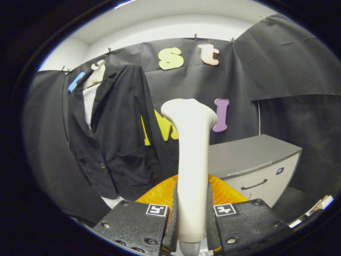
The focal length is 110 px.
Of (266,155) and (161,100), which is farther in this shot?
(161,100)

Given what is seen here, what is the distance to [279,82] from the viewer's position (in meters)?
0.384

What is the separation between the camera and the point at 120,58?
75.8cm

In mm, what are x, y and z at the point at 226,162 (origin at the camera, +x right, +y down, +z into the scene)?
(203, 149, 372)

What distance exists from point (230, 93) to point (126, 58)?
962 millimetres

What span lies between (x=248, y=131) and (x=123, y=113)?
91.5cm

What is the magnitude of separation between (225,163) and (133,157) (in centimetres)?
32.3

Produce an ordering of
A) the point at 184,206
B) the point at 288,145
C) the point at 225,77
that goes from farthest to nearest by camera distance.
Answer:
the point at 225,77 > the point at 288,145 > the point at 184,206

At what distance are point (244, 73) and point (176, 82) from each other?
1.909ft

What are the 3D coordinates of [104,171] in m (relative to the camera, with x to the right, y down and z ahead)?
(-0.273, 0.188, 0.361)

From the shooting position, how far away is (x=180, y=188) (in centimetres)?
10.3

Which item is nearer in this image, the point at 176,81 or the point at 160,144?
the point at 160,144

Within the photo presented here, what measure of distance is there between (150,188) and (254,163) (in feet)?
1.261

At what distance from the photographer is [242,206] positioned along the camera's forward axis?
2.02 inches

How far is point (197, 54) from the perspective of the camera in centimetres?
73.3

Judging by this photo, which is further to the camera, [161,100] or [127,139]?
[161,100]

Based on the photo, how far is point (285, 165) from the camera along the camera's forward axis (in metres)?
0.244

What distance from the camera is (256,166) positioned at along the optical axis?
0.896 ft

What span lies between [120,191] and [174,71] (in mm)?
894

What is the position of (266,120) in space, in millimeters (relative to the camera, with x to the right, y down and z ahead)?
(759, -74, 678)

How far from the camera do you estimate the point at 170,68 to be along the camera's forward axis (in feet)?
2.488

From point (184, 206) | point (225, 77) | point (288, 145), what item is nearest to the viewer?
point (184, 206)

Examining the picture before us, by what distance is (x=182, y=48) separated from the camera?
2.412 ft
